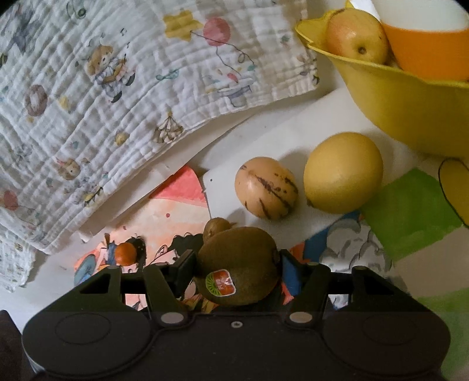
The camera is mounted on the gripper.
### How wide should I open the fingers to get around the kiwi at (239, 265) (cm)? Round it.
5 centimeters

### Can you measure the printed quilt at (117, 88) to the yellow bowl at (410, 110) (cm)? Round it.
23 centimeters

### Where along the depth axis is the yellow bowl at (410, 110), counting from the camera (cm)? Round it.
9 centimeters

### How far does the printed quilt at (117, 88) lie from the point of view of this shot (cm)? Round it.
16 centimeters

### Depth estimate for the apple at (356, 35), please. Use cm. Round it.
11 centimeters

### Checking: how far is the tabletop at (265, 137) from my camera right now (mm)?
247 millimeters

